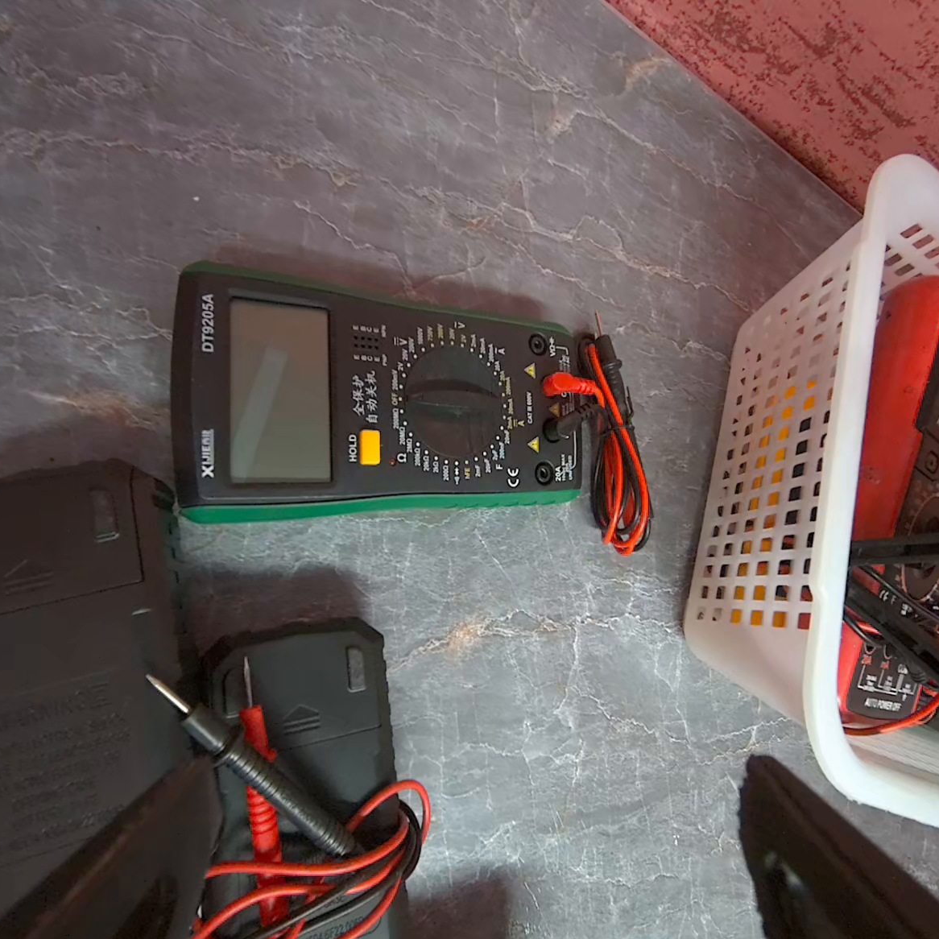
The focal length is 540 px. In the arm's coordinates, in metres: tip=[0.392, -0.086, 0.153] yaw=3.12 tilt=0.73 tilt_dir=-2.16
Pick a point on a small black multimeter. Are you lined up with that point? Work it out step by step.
Small black multimeter: pixel (308, 719)
Where the gripper would land if lowered straight down: (341, 670)
Gap right in the image ≈ -0.012 m
Gap up in the image ≈ -0.014 m
Image right, in the arm's axes = (cos(yaw), sin(yaw)) = (cos(3.12), sin(3.12)) = (-1.000, 0.022)
Image up, in the arm's axes = (-sin(yaw), cos(yaw)) = (-0.022, -1.000)
Move = gap right · image right + gap up · image up = -0.012 · (-1.000, 0.022) + (-0.014) · (-0.022, -1.000) = (0.012, 0.014) m
New position = tip + move = (0.392, -0.086) + (0.012, 0.014) = (0.404, -0.072) m
Length of the move = √(0.012² + 0.014²) = 0.018 m
Lined up (within 0.02 m)? 0.018 < 0.02, so yes
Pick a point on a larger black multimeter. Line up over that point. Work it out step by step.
Larger black multimeter: pixel (33, 669)
Where the gripper would land if lowered straight down: (341, 670)
Gap right in the image ≈ -0.085 m
Gap up in the image ≈ 0.010 m
Image right, in the arm's axes = (cos(yaw), sin(yaw)) = (cos(3.12), sin(3.12)) = (-1.000, 0.022)
Image up, in the arm's axes = (-sin(yaw), cos(yaw)) = (-0.022, -1.000)
Move = gap right · image right + gap up · image up = -0.085 · (-1.000, 0.022) + 0.010 · (-0.022, -1.000) = (0.085, -0.012) m
New position = tip + move = (0.392, -0.086) + (0.085, -0.012) = (0.477, -0.098) m
Length of the move = √(0.085² + (-0.012)²) = 0.086 m
Lined up to begin with (within 0.02 m)? 0.086 ≥ 0.02, so no
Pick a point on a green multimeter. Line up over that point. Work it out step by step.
Green multimeter: pixel (375, 393)
Where the gripper would land if lowered straight down: (341, 670)
Gap right in the image ≈ 0.011 m
Gap up in the image ≈ 0.096 m
Image right, in the arm's axes = (cos(yaw), sin(yaw)) = (cos(3.12), sin(3.12)) = (-1.000, 0.022)
Image up, in the arm's axes = (-sin(yaw), cos(yaw)) = (-0.022, -1.000)
Move = gap right · image right + gap up · image up = 0.011 · (-1.000, 0.022) + 0.096 · (-0.022, -1.000) = (-0.013, -0.096) m
New position = tip + move = (0.392, -0.086) + (-0.013, -0.096) = (0.379, -0.182) m
Length of the move = √((-0.013)² + (-0.096)²) = 0.097 m
Lined up to begin with (within 0.02 m)? 0.097 ≥ 0.02, so no
